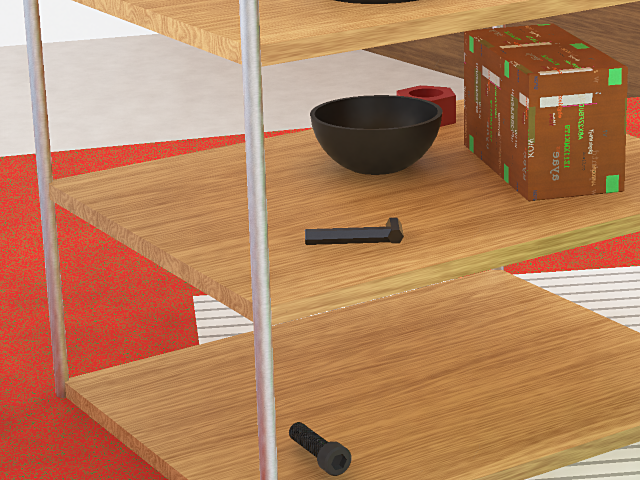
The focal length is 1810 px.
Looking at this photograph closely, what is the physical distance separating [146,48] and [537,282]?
4.144 m

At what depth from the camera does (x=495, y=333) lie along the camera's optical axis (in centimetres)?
127.1

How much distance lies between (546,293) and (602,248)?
14.1cm

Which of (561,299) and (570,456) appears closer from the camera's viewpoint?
(570,456)

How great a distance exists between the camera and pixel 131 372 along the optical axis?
122.4 cm

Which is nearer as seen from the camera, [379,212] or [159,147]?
[379,212]

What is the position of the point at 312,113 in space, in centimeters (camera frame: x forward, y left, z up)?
(116.9, 0.5, 8.2)

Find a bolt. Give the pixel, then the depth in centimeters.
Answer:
(322,449), 106.7 centimeters

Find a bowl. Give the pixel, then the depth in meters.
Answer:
(376, 143), 1.132 meters

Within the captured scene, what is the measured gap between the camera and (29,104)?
4850 millimetres

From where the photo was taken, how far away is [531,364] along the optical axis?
1.218 m

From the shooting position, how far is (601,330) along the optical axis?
4.169ft

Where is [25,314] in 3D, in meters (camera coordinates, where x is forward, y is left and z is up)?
(1.363, 0.222, -0.056)

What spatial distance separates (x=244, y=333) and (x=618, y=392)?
274 millimetres

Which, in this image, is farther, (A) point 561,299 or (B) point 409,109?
(A) point 561,299

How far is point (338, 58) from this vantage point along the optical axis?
17.207 ft

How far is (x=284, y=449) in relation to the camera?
1.105m

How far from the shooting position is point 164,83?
5025 millimetres

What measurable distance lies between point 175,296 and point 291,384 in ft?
0.720
